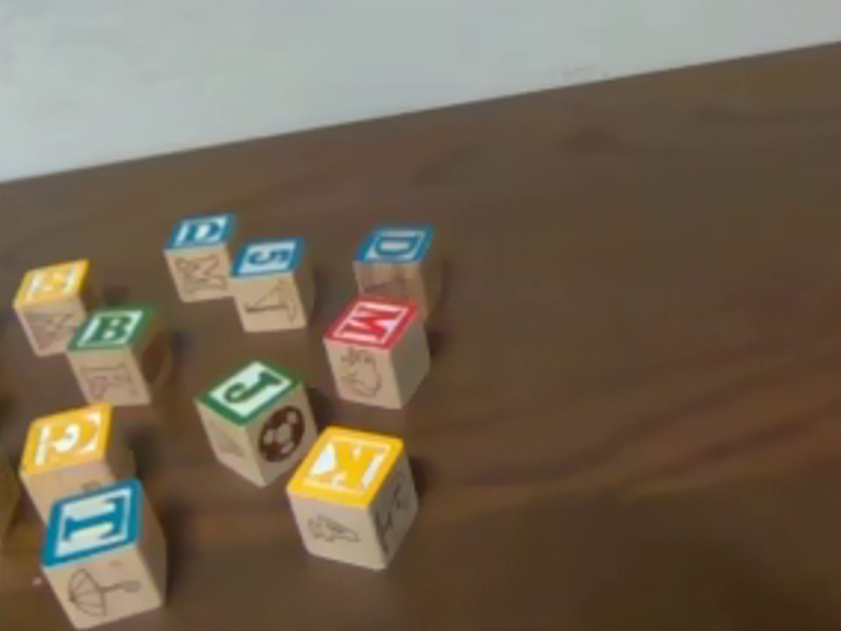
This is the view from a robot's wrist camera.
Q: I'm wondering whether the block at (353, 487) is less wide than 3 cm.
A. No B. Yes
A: A.
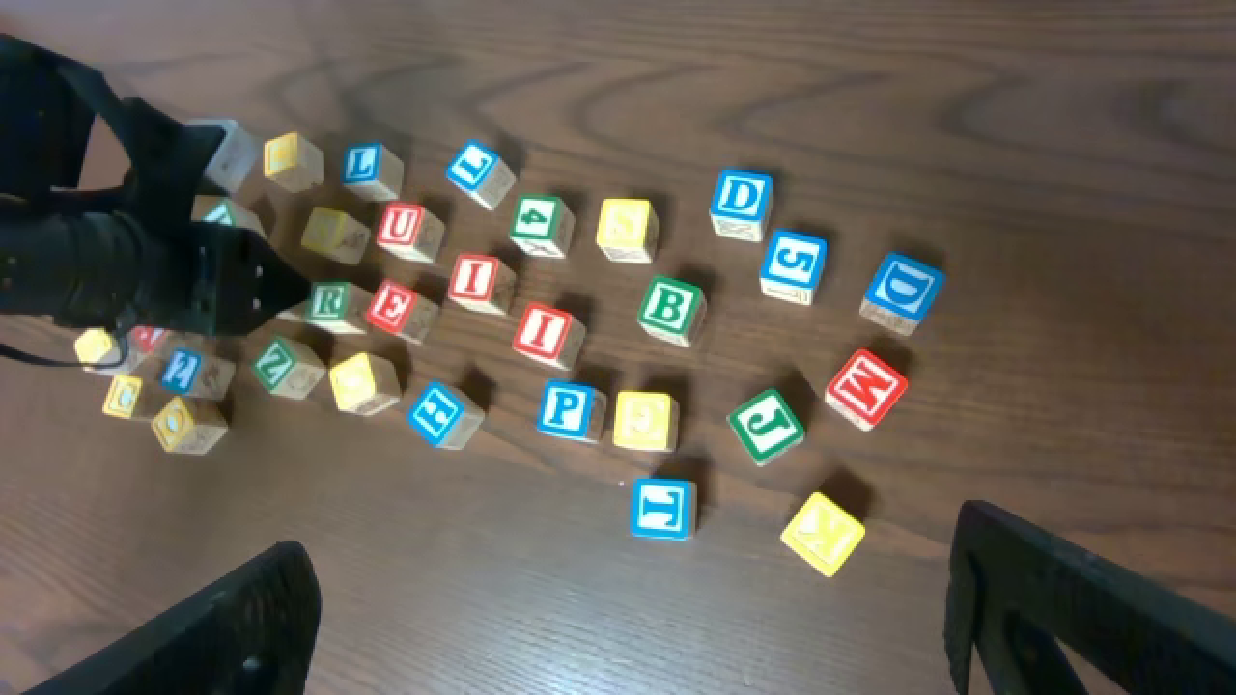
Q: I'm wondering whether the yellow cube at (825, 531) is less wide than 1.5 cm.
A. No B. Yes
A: A.
